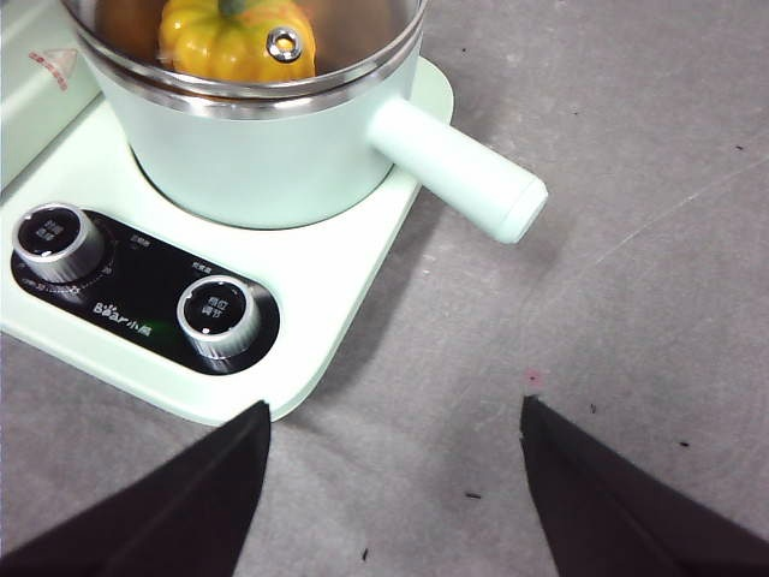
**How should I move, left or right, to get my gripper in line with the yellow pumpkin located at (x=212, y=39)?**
left

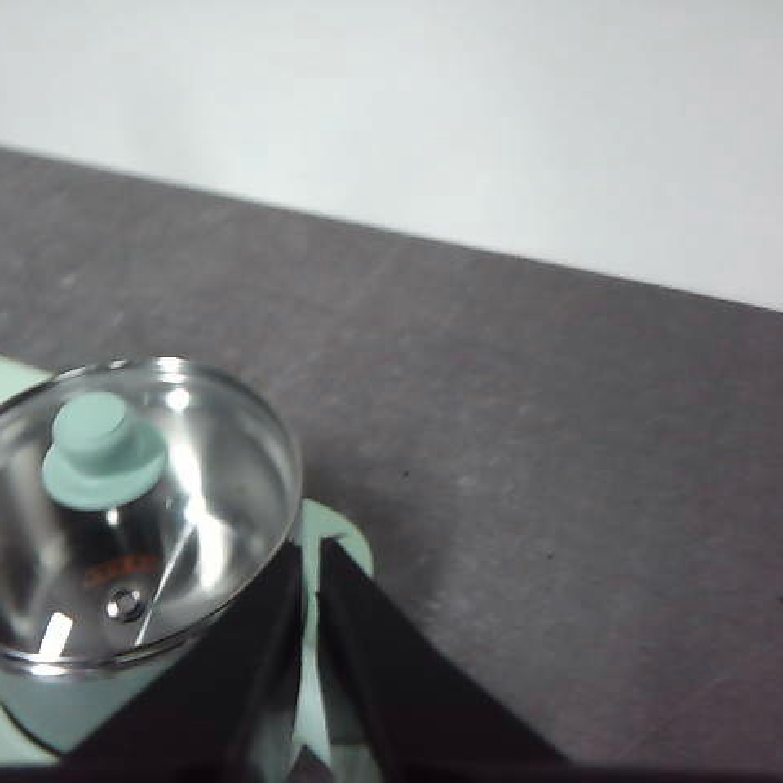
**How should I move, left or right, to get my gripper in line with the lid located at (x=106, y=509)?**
left

